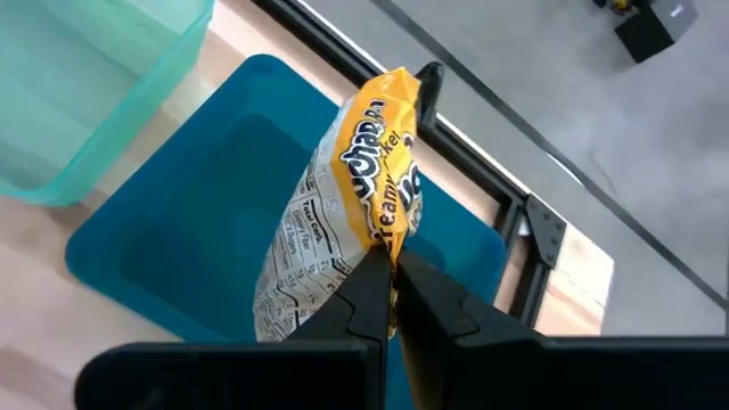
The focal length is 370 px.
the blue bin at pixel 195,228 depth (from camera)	28 cm
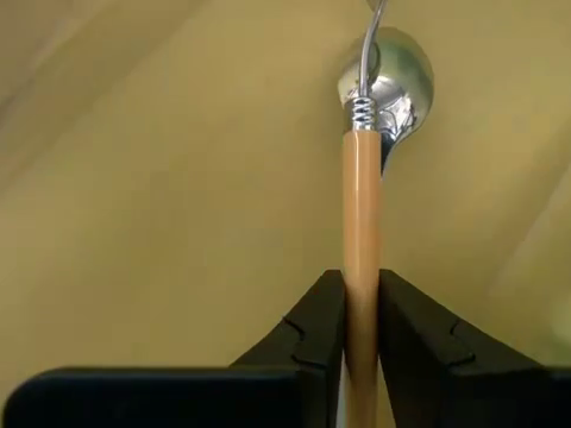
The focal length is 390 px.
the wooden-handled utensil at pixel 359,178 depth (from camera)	9 cm
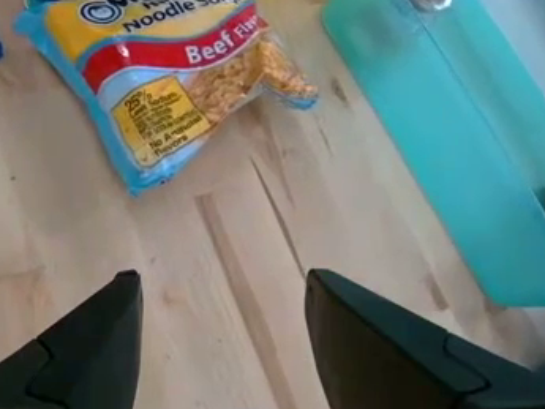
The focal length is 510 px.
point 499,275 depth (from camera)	33 cm
